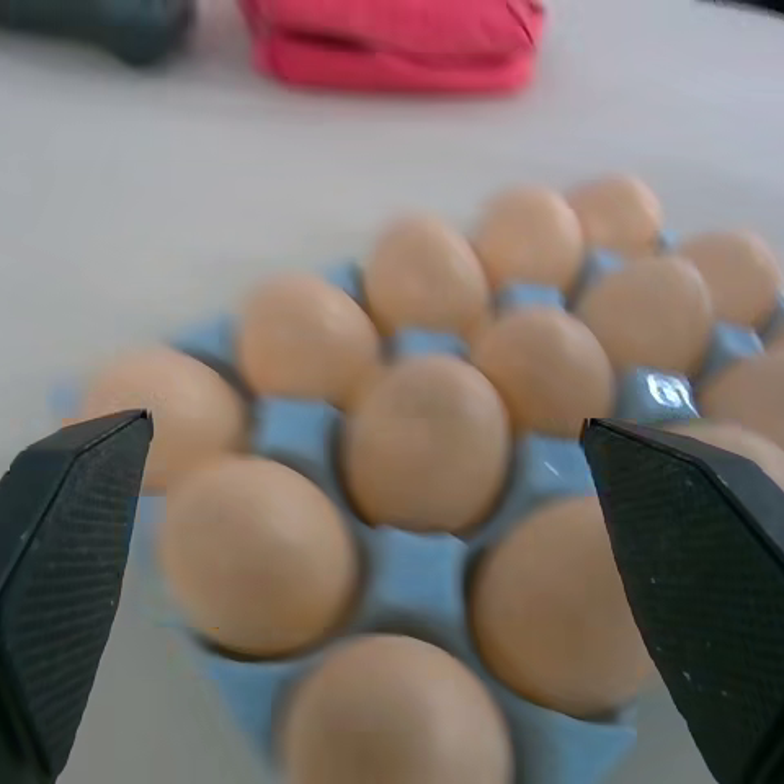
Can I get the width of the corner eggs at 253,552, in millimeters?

36 millimeters.

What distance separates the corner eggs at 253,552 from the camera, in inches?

4.5 inches.

